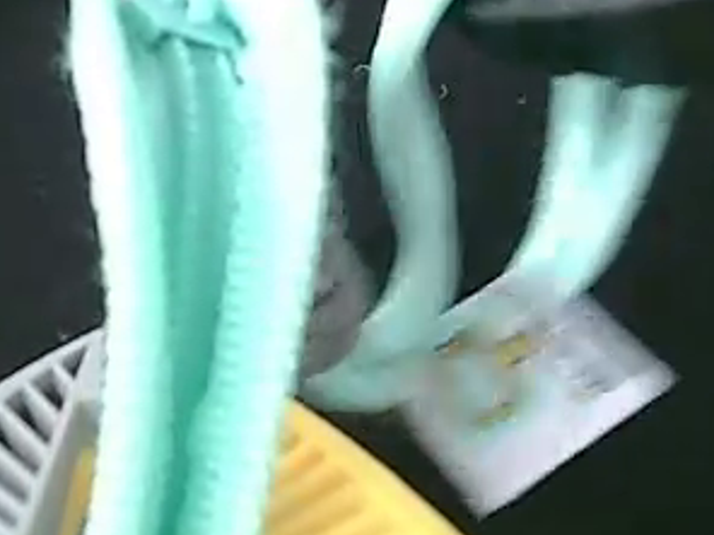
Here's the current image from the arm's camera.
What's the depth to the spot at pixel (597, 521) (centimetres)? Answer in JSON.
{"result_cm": 31.0}
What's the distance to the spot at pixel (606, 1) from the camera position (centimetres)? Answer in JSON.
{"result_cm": 13.0}
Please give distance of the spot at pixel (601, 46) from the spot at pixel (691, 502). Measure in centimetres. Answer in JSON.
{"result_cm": 20.7}
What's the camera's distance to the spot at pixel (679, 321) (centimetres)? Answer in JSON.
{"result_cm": 35.2}
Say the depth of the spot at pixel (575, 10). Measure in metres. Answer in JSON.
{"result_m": 0.134}
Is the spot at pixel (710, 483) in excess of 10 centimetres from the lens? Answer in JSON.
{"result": true}
